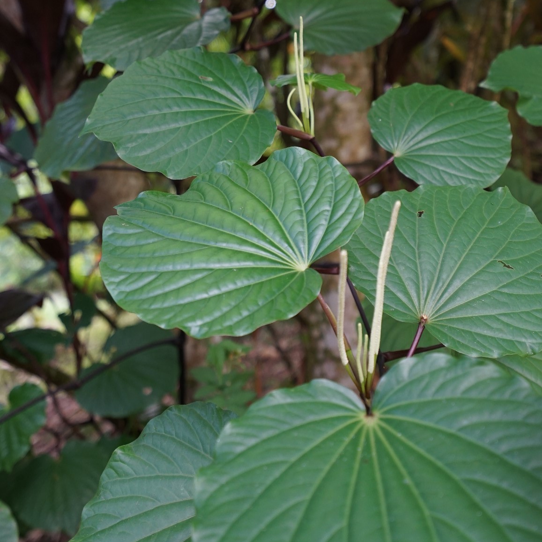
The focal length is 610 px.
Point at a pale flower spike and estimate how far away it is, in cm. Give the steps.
Pixel: (382, 289)
Edge pixels: (370, 376), (397, 201)
Span in pixels = √((397 − 370)² + (376 − 201)²) = 177 px
Physical span ≈ 11.5 cm
Depth = focal length × physical span / span in pixels = 610 × 11.5 / 177 = 39.6 cm
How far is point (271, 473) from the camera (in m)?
0.357
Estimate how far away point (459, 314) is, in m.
0.484
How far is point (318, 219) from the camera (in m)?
0.476
